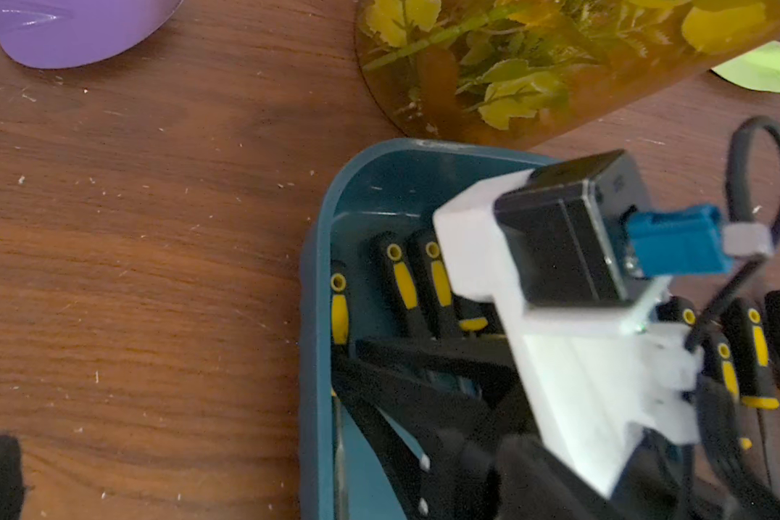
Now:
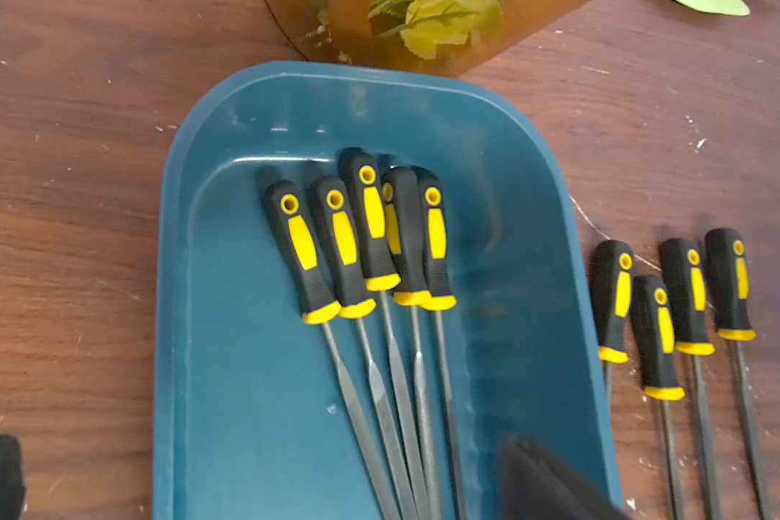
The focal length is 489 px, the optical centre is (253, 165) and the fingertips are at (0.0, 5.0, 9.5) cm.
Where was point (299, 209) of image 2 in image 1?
[402, 256]
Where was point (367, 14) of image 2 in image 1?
[453, 92]
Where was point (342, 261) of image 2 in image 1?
[439, 303]
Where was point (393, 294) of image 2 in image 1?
[480, 335]
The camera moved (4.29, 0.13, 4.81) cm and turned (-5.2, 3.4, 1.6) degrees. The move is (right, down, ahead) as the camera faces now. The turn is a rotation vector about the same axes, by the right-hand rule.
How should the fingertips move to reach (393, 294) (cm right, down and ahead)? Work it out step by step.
Match in image 1: (480, 335)
Lens distortion: small
With the camera's turn undone = (480, 335) rotated by (5.2, -3.4, -1.6) degrees = (444, 277)
Shift in x = 444 - 393 = 51 px
Pixels from centre = 444 - 253 = 191 px
Depth = (focal length × move right - pixels from centre × move ahead) / shift = (489 × 4.29 - 191 × 4.81) / 51 = (2097.81 - 918.71) / 51 = 1179.1 / 51 = 23.1 cm
Right of the camera ≈ 6.6 cm
Down from the camera ≈ 5.7 cm
Offset = (right, down, depth) - fingertips = (6.6, 5.7, 23.1) - (0.0, 5.0, 9.5) = (6.6, 0.7, 13.6) cm
Would closing now pinch that exact spot? no
